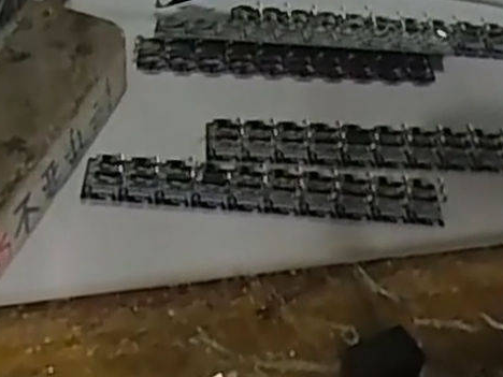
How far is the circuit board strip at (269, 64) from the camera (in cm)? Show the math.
Edges: (133, 52), (441, 68)
True size ≈ 11.2 cm
Size in the image = √((441 - 133)² + (68 - 52)²) = 308 px
Focal length ≈ 780 px
Distance from the camera = focal length · true size / size in the image = 780 · 11.2 / 308 = 28.4 cm
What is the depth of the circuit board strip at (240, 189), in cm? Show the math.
Edges: (85, 175), (443, 200)
True size ≈ 11.0 cm
Size in the image = √((443 - 85)² + (200 - 175)²) = 359 px
Distance from the camera = focal length · true size / size in the image = 780 · 11.0 / 359 = 23.9 cm
